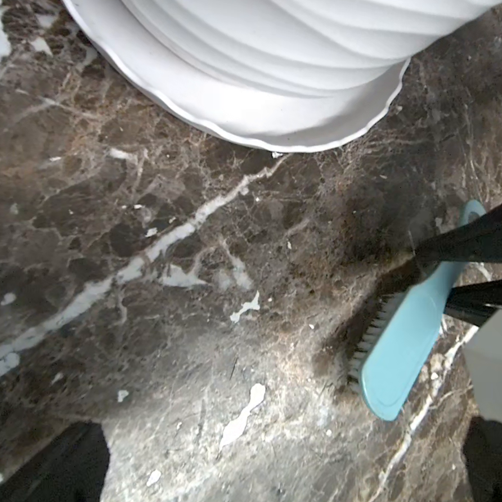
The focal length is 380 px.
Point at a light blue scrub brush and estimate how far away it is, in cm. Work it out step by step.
Location: (393, 351)
Edges: (366, 403), (435, 269)
Apparent size = √((435 - 366)² + (403 - 269)²) = 151 px
Real size ≈ 8.0 cm
Distance from the camera = focal length × real size / apparent size = 380 × 8.0 / 151 = 20.1 cm
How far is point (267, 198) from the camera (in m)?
0.191
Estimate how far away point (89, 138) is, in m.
0.151
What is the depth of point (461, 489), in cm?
23.9
